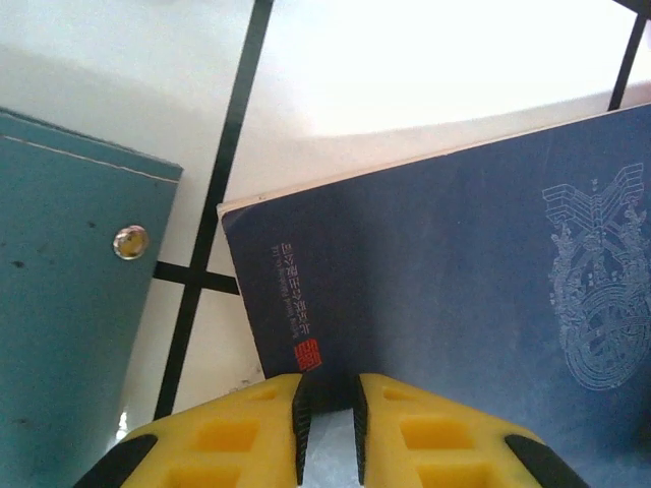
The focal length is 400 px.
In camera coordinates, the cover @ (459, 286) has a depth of 0.099 meters.
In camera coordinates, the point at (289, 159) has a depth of 0.093 meters.
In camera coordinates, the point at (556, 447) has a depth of 0.117 meters.
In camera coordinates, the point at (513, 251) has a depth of 0.102 meters.
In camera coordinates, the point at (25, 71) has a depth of 0.079 meters.
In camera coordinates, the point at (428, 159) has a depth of 0.093 meters.
